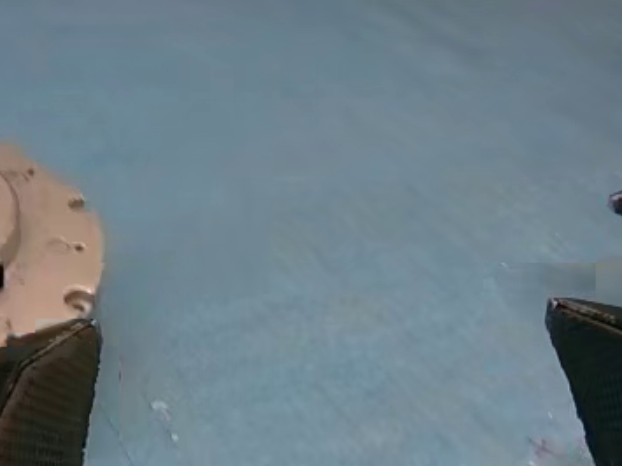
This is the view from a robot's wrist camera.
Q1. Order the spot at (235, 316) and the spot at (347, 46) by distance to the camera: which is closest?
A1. The spot at (235, 316).

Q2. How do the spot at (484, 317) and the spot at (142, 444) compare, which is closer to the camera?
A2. The spot at (142, 444).

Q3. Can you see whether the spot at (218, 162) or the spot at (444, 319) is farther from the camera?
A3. The spot at (218, 162).

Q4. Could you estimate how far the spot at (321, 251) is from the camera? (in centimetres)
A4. 26.8cm.

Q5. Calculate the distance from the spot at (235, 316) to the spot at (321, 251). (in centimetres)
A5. 5.3cm.

